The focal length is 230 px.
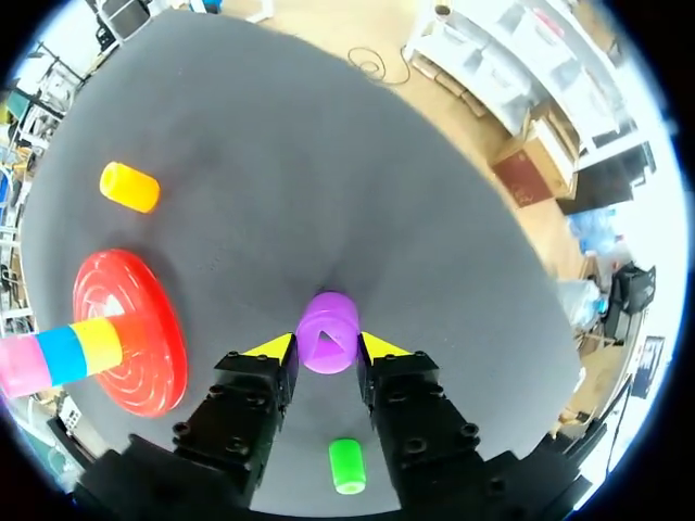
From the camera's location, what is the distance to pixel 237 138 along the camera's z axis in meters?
0.160

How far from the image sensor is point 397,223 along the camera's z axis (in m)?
0.165

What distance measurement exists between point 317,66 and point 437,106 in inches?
44.53

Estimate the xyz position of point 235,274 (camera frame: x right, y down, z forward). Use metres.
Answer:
(-0.073, 0.015, 0.158)

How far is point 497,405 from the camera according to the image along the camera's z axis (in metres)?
0.166

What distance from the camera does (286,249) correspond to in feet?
0.528

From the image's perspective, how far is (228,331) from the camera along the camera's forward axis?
0.514ft

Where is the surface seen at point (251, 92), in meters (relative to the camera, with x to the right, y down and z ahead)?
(-0.076, -0.146, 0.161)

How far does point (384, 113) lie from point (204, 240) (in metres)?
0.180

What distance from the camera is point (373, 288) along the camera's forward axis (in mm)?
163

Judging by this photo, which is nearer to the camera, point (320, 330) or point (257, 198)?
point (320, 330)

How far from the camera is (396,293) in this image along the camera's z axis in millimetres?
164

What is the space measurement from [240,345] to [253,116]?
0.188 m

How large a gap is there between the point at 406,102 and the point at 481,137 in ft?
3.918

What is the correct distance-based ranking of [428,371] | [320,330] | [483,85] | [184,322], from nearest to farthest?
[428,371], [320,330], [184,322], [483,85]

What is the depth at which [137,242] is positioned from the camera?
6.04 inches

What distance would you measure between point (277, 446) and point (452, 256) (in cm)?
23.3

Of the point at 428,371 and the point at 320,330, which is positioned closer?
the point at 428,371

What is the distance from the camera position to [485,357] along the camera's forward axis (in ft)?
0.548

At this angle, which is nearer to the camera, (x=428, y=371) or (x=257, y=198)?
(x=428, y=371)

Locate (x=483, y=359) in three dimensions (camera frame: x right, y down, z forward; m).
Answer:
(0.141, 0.101, 0.167)

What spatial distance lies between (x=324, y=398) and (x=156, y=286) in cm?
16.9

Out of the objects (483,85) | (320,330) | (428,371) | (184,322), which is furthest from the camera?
(483,85)
